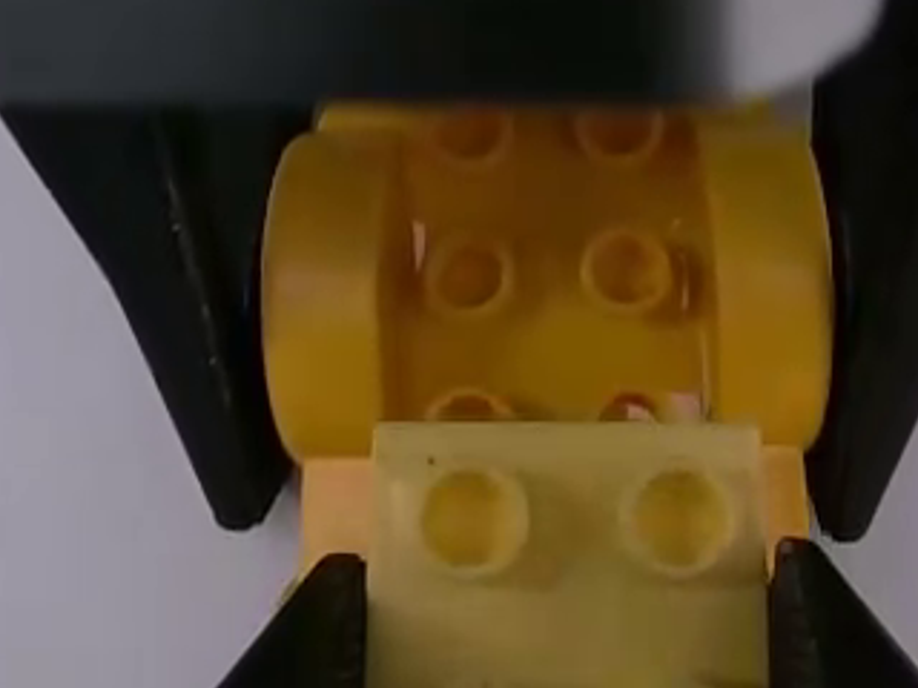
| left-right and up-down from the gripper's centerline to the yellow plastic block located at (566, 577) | left 0 millimeters and up 6 millimeters |
